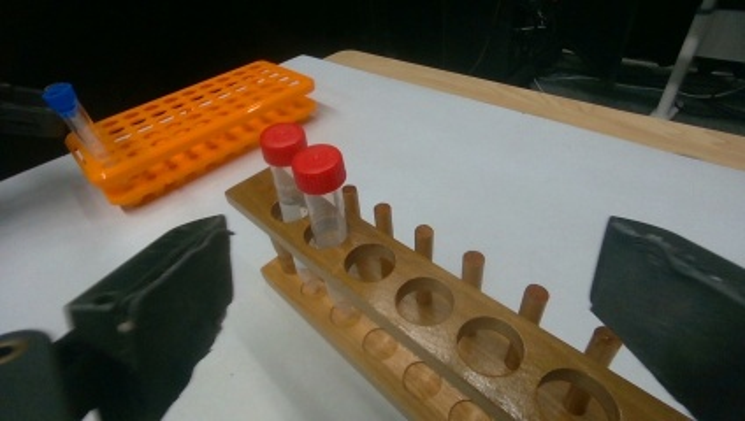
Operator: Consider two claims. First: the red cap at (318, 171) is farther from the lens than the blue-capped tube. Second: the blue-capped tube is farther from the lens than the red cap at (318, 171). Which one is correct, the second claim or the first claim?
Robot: the second claim
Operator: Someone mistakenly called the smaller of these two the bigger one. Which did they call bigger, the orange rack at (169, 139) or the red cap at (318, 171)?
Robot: the red cap
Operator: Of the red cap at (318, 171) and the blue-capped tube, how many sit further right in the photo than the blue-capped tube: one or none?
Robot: one
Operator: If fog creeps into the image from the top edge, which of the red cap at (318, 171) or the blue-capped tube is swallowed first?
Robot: the blue-capped tube
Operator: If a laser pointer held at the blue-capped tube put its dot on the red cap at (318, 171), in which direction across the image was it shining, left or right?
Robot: right
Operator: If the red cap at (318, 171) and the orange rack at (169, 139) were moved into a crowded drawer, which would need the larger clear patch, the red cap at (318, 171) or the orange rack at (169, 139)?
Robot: the orange rack
